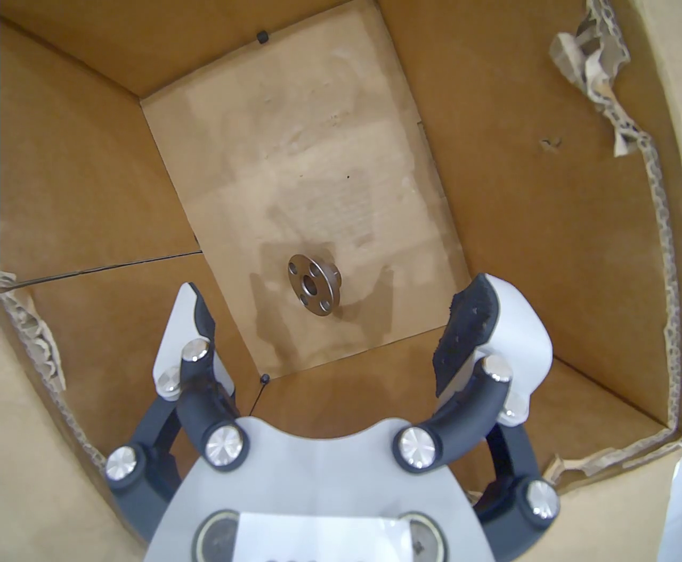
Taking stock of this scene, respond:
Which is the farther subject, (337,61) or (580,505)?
(337,61)

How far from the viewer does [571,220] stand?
4.05 inches

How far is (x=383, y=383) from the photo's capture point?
0.194m

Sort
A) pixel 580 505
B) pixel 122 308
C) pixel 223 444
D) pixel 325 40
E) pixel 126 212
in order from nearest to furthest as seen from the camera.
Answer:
pixel 223 444 → pixel 580 505 → pixel 122 308 → pixel 126 212 → pixel 325 40

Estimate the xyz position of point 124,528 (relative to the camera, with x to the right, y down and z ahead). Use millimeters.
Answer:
(-91, 110, 98)

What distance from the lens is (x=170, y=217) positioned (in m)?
0.205

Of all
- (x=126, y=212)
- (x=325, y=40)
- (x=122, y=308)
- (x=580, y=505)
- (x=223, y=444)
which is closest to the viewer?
(x=223, y=444)

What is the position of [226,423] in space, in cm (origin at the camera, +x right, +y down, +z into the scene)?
(-2.6, 3.6, 6.0)

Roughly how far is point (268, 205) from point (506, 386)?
20.7cm

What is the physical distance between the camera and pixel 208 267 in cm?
23.0

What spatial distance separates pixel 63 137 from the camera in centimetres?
12.9

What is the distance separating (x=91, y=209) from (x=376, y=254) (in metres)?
0.195

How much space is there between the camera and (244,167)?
0.216 m

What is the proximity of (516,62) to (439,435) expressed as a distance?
0.474 feet

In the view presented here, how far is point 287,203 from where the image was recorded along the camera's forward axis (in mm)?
220

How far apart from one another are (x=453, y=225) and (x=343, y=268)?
103mm

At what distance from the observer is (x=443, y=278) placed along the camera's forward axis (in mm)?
224

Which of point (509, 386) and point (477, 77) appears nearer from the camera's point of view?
point (509, 386)

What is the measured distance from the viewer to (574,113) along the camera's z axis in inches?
3.29

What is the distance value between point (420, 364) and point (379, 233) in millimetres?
112

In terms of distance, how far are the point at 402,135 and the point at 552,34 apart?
0.133 meters

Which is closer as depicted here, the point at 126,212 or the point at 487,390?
the point at 487,390

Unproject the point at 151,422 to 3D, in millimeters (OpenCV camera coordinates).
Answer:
(-57, 46, 76)
